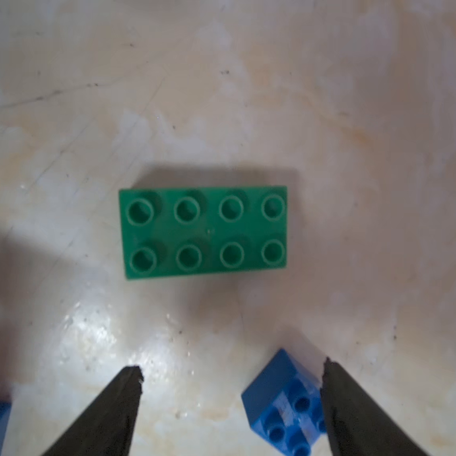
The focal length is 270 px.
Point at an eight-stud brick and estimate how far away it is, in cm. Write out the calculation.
Pixel: (202, 232)
Opposite edges: (121, 234), (287, 230)
Size in pixels = √((287 - 121)² + (234 - 230)²) = 166 px
True size ≈ 6.3 cm
Depth = focal length × true size / size in pixels = 270 × 6.3 / 166 = 10.2 cm
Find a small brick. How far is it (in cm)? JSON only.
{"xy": [287, 407], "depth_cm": 11.9}
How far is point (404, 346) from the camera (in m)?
0.151
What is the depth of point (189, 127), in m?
0.115
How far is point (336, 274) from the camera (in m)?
0.138
